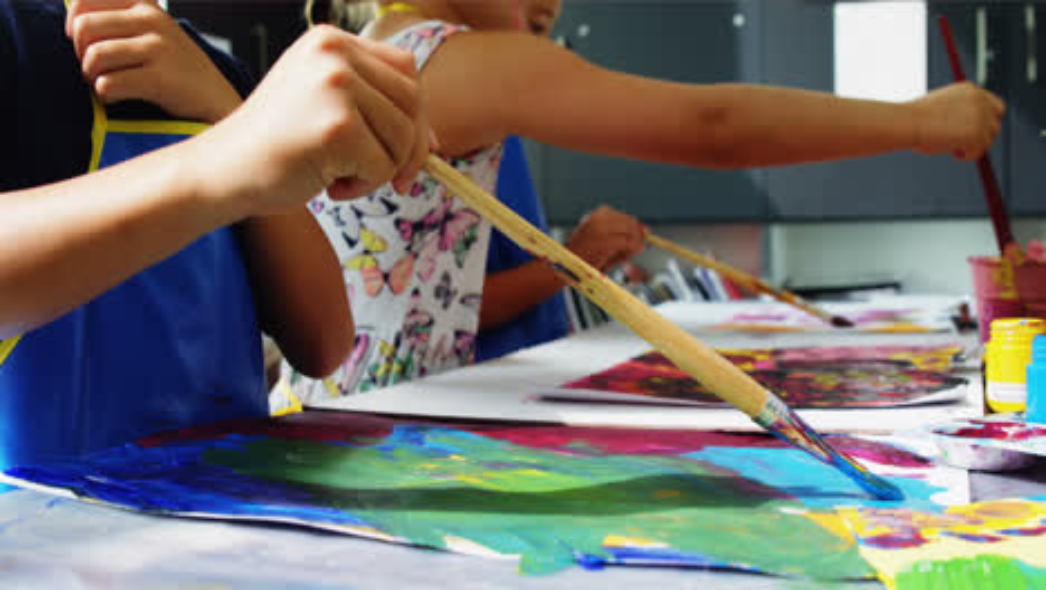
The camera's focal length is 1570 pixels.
Find the depth of the colorful painting on paper at [796, 378]. Answer in meters. No need to be exact.
Close to 0.99 metres.
Find the depth of the paintbrush at [662, 334]. Answer in meters. No need to be exact.
Close to 0.71 metres.
Find the depth of the plastic container of paint at [993, 291]. Answer in meters. No need to be exact.
Close to 1.08 metres.
Find the depth of the second paintbrush at [747, 280]. Answer in meters. No need to be exact.
Close to 1.45 metres.
Find the depth of the spot at [25, 54]. Answer in meters. No need to be exact.
Close to 0.82 metres.
Find the depth of the spot at [495, 340]. Answer in meters. No need to be exact.
Close to 1.47 metres.
